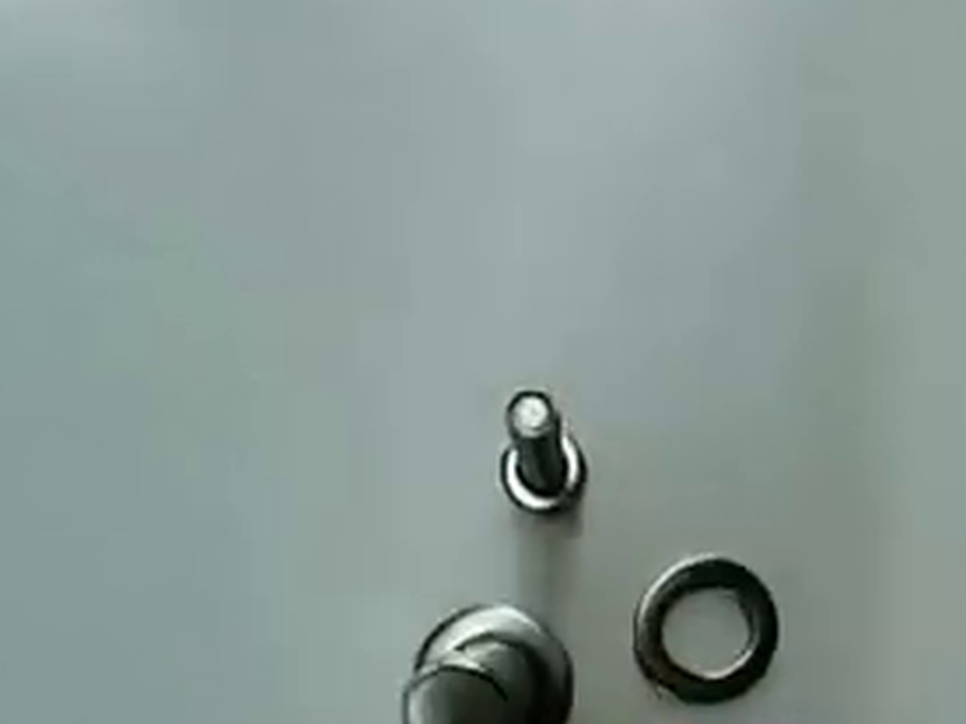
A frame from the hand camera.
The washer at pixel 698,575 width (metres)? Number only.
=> 0.037
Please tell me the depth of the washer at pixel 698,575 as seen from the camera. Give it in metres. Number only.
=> 0.181
